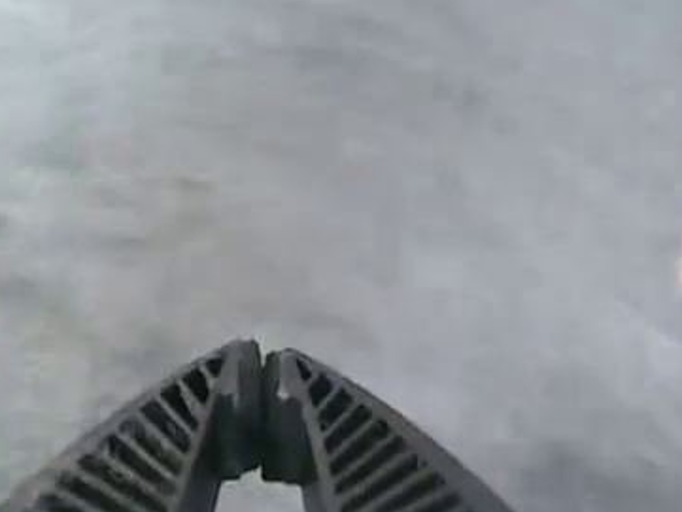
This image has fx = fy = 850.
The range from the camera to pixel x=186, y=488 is 100 mm.
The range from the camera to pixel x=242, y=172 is 249 mm.
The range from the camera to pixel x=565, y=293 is 221 mm.
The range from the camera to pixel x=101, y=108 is 266 mm.
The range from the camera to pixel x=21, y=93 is 272 mm.
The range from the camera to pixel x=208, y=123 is 260 mm.
